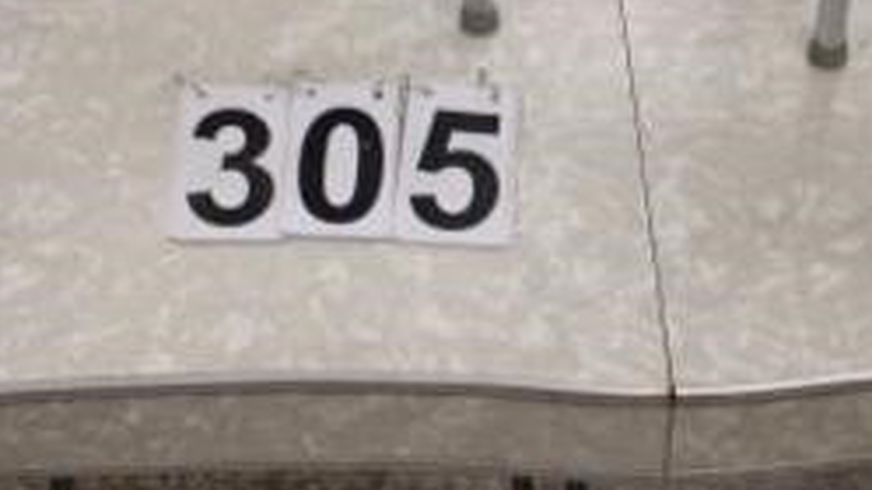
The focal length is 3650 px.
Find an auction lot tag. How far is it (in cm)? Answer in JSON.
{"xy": [344, 162], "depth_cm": 202.3}
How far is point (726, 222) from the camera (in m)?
2.01
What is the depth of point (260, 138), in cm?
202.4
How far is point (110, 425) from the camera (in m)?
1.90
